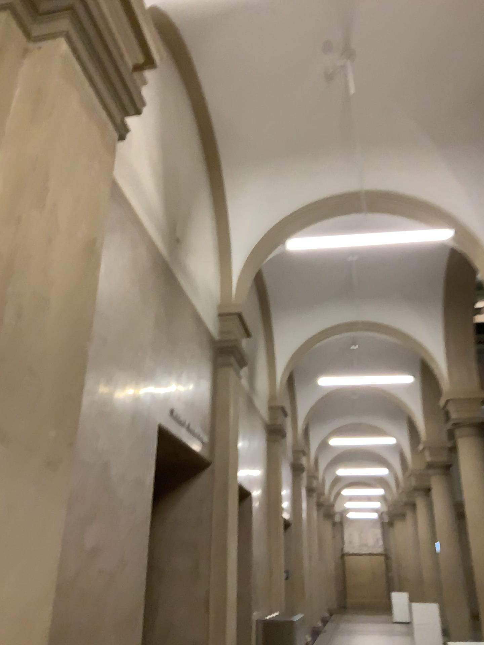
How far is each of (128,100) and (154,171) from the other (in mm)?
1519

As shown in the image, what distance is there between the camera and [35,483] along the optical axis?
2.05m

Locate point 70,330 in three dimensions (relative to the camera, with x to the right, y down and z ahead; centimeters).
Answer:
(-76, 4, 240)

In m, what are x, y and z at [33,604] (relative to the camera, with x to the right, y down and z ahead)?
(-0.77, 1.04, 1.98)

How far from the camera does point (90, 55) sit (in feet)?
9.17

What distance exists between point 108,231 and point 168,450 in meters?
2.01

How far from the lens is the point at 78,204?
2562 mm

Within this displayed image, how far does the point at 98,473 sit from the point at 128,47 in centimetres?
258

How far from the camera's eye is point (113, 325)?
3.72 m

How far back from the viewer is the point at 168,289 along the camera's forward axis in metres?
4.95

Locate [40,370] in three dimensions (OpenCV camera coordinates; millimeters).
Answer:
(-801, 196, 2145)

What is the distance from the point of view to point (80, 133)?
104 inches

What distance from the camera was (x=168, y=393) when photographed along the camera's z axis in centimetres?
465

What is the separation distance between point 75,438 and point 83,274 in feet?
2.93

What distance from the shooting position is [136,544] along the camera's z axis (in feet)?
12.8

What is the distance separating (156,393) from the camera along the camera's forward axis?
4.41 m
